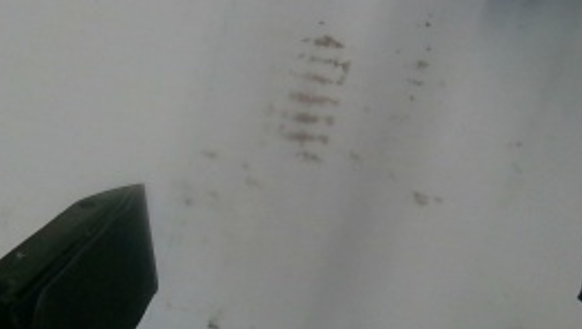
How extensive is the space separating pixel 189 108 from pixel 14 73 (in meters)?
0.120

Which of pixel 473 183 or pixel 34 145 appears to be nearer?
pixel 473 183

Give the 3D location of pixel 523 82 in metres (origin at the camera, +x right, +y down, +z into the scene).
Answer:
(0.127, -0.045, 0.255)

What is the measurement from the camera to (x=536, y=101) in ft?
0.831

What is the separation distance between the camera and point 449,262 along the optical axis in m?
0.260

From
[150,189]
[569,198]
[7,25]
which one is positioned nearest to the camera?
[569,198]

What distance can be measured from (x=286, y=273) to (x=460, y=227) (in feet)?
0.337

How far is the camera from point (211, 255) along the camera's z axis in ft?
0.943

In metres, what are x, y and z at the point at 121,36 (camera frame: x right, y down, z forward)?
(-0.103, -0.078, 0.302)

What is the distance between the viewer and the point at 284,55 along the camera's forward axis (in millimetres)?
282

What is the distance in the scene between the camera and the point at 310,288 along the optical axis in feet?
0.902

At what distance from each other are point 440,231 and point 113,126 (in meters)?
0.206

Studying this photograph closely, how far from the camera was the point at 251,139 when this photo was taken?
28.4cm

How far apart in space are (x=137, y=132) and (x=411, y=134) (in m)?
0.165

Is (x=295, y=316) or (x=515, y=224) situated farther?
(x=295, y=316)

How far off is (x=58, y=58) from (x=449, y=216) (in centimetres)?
25.7

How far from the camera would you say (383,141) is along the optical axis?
269 millimetres

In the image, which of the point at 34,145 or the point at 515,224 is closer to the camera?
the point at 515,224

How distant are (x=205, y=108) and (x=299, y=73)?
0.060 m

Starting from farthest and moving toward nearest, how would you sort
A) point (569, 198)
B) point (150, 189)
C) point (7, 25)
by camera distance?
point (7, 25) > point (150, 189) > point (569, 198)

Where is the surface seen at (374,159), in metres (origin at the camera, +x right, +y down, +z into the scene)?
(0.048, -0.003, 0.270)

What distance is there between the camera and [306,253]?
0.905 ft

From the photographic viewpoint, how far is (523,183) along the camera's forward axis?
25.3cm
